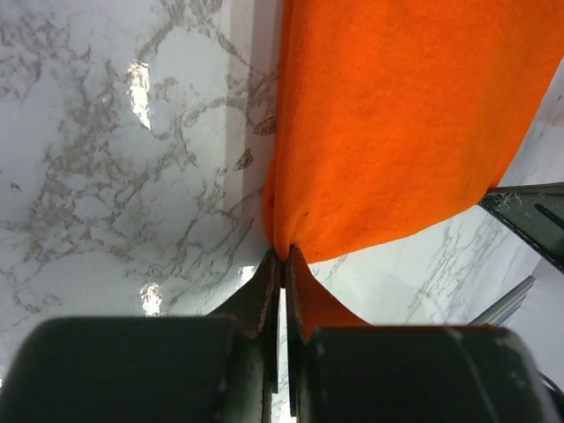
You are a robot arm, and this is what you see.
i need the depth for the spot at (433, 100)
roughly 15.5 centimetres
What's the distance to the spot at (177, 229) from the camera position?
roughly 11.6 centimetres
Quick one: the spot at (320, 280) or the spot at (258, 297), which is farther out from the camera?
the spot at (320, 280)
